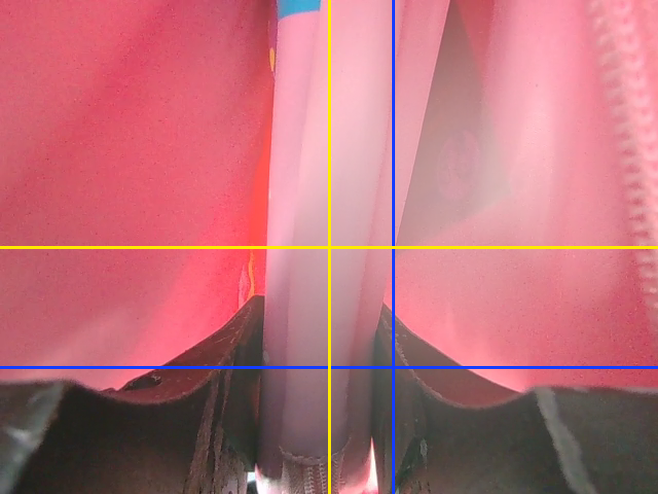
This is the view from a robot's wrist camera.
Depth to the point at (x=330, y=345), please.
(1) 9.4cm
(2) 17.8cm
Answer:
1
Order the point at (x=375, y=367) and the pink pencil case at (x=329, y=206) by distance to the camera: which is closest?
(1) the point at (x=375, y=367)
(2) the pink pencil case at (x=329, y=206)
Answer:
2
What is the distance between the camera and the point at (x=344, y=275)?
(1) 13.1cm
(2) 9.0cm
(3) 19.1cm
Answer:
2
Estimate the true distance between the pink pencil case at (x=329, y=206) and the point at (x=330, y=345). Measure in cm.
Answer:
3.2cm
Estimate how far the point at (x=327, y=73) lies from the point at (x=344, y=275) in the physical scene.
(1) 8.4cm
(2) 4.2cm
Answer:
2
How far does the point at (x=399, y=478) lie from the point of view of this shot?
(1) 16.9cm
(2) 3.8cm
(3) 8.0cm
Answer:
3
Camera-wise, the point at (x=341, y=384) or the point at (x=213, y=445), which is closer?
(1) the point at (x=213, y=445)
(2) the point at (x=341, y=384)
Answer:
1
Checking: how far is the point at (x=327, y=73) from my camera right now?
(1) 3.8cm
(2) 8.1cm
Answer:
2
